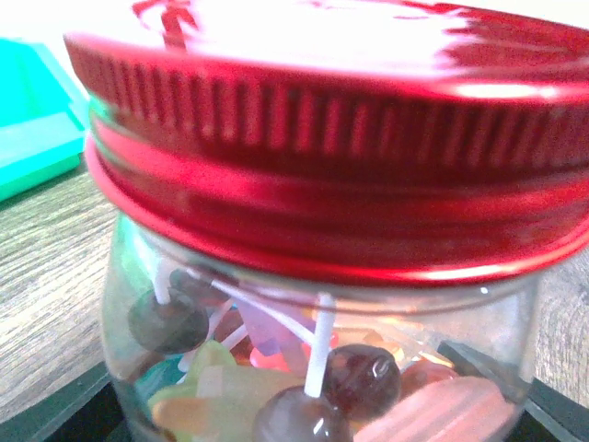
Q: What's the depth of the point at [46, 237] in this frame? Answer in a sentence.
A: The z-distance from the camera to the point at [46, 237] is 19.9 centimeters.
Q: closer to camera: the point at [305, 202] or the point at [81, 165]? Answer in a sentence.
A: Comparing the point at [305, 202] with the point at [81, 165], the nearer to the camera is the point at [305, 202].
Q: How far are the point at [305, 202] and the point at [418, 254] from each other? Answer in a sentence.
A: The vector from the point at [305, 202] to the point at [418, 254] has a length of 5.0 centimeters.
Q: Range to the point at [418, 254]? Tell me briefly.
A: The camera depth at the point at [418, 254] is 14.4 centimeters.
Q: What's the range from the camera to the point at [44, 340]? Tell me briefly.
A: The depth of the point at [44, 340] is 14.9 centimeters.
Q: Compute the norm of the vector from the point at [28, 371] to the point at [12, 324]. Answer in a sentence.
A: The distance from the point at [28, 371] to the point at [12, 324] is 2.8 centimeters.
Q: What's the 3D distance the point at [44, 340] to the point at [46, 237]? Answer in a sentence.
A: The segment joining the point at [44, 340] and the point at [46, 237] has a length of 7.4 centimeters.
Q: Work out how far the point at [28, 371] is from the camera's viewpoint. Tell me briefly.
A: The point at [28, 371] is at a depth of 13.7 centimeters.
